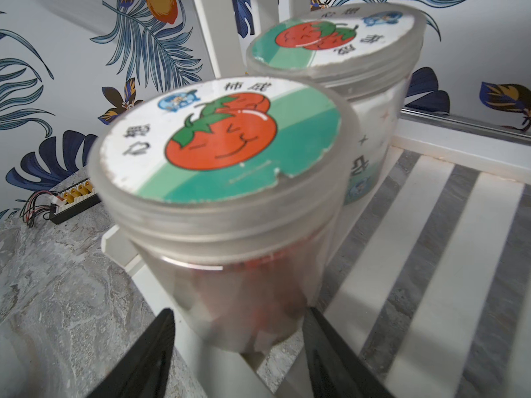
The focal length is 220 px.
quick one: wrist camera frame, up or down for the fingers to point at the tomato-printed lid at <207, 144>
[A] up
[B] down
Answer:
A
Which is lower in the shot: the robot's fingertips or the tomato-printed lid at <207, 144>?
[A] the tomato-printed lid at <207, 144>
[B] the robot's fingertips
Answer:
B
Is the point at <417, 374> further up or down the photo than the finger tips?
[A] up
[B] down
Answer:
B
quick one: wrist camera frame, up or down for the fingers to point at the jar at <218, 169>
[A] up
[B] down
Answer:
A
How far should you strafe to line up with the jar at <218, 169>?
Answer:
Left 0.7 cm
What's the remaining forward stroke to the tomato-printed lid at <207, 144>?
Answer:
0.8 cm
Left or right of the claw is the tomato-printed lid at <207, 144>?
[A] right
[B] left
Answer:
B
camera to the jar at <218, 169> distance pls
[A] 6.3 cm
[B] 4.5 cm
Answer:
A
